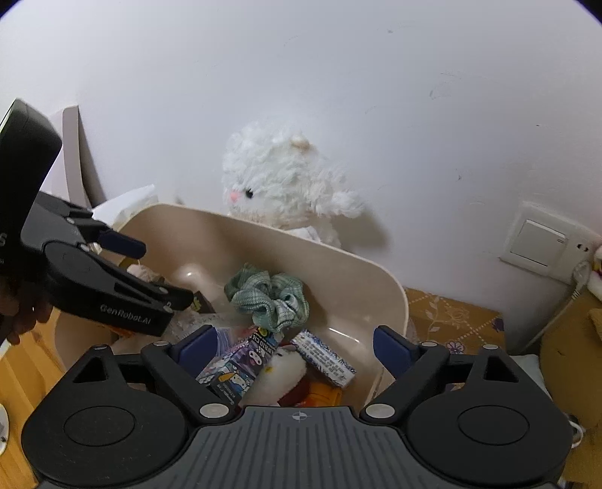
Prompt: In this picture, how far from the camera is pixel x=541, y=278 (centimetres)? Just the number.
Response: 28.6

Prompt: Say the depth of pixel x=268, y=265. (Unit: centimetres) Just the number.
Response: 26.6

Prompt: Which one is less deep in the scene, pixel x=210, y=59 or pixel x=428, y=366?
Response: pixel x=428, y=366

